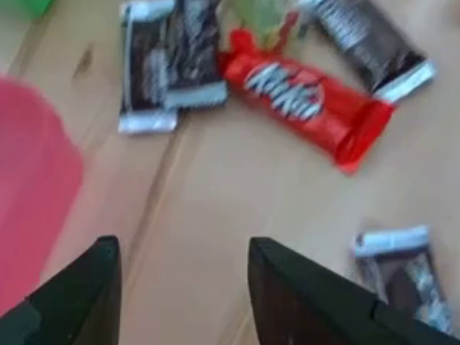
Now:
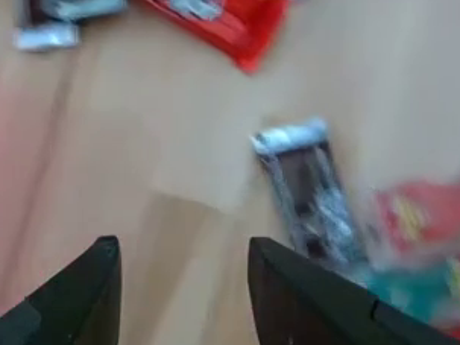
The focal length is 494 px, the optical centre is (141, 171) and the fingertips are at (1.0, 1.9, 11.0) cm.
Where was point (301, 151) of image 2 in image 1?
[402, 256]
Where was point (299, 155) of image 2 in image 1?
[400, 261]
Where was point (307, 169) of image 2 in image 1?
[406, 276]
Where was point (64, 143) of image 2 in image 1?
[159, 226]
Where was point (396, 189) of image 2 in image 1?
out of view
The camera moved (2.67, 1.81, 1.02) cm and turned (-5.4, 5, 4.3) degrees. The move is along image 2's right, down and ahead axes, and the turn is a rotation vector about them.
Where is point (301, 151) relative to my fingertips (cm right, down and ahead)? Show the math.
Match in image 1: (402, 256)
Lens distortion: small
Without the rotation = (402, 256) rotated by (5.4, -5, -4.3) degrees = (351, 189)
Parallax in x = 351 - 301 = 50 px
Pixels from centre = 351 - 141 = 210 px
Depth = (focal length × move right - pixels from centre × move ahead) / parallax = (494 × 2.67 - 210 × 1.02) / 50 = (1318.98 - 214.2) / 50 = 1104.78 / 50 = 22.1 cm
Right of the camera = (x - centre x) × depth / focal length = (301 - 141) × 22.1 / 494 = 7.2 cm
Down from the camera = (y - centre y) × depth / focal length = (151 - 171) × 22.1 / 494 = -0.9 cm
Offset = (right, down, depth) - fingertips = (7.2, -0.9, 22.1) - (1.0, 1.9, 11.0) = (6.2, -2.8, 11.1) cm
Would the fingertips close on that exact spot? no
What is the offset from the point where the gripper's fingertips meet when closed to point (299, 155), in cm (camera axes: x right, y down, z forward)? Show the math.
Match in image 1: (400, 261)
Lens distortion: small
Without the rotation = (400, 261) rotated by (5.4, -5, -4.3) degrees = (349, 194)
Parallax in x = 349 - 299 = 50 px
Pixels from centre = 349 - 141 = 208 px
Depth = (focal length × move right - pixels from centre × move ahead) / parallax = (494 × 2.67 - 208 × 1.02) / 50 = (1318.98 - 212.16) / 50 = 1106.82 / 50 = 22.1 cm
Right of the camera = (x - centre x) × depth / focal length = (299 - 141) × 22.1 / 494 = 7.1 cm
Down from the camera = (y - centre y) × depth / focal length = (155 - 171) × 22.1 / 494 = -0.7 cm
Offset = (right, down, depth) - fingertips = (7.1, -0.7, 22.1) - (1.0, 1.9, 11.0) = (6.1, -2.6, 11.1) cm
Would the fingertips close on that exact spot? no
